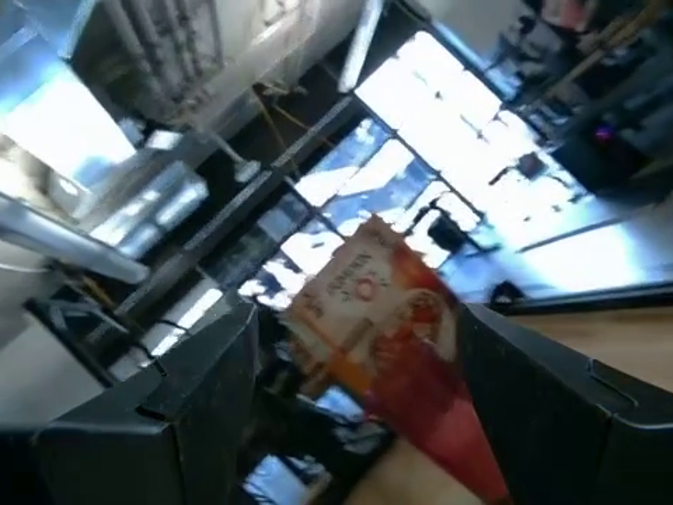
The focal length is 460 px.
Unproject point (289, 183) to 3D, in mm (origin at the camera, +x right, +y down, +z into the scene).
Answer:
(-476, -701, 4566)

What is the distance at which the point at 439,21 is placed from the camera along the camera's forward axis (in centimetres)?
421.6

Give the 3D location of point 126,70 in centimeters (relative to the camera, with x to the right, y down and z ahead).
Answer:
(-135.9, -117.7, 289.1)

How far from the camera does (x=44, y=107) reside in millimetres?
2255

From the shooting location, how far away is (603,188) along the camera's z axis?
3906 millimetres

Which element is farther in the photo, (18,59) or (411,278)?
(18,59)

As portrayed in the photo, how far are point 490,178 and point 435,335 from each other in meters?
4.10

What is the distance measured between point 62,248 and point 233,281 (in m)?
1.77

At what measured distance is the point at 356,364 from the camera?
663 mm

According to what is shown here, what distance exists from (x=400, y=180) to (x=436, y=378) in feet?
13.92

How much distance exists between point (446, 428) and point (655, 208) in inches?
122.61

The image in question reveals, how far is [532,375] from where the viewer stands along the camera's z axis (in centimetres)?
7.7

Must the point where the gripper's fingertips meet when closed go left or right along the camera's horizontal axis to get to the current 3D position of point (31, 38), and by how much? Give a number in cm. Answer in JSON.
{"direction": "left", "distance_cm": 143.1}

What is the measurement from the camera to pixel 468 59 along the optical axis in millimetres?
4280

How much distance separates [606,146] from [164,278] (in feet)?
13.85

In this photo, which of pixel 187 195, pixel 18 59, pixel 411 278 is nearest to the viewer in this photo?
pixel 411 278

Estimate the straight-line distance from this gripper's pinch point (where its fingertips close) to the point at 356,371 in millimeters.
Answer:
573

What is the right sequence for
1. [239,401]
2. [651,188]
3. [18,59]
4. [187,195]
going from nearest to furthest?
[239,401] → [18,59] → [651,188] → [187,195]

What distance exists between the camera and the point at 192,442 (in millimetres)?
62

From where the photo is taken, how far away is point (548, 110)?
3955 millimetres

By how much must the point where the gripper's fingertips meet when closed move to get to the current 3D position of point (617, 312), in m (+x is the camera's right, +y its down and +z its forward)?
(0.313, 0.050, 0.408)

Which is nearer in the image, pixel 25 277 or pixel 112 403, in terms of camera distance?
pixel 112 403

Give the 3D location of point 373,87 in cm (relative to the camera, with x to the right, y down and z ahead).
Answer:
(37.2, -165.3, 452.5)

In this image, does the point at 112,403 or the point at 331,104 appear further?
the point at 331,104

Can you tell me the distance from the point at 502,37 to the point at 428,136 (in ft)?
3.52

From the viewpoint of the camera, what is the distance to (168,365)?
0.236 feet

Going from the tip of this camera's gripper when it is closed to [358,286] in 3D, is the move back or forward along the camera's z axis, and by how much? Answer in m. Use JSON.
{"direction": "forward", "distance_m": 0.584}
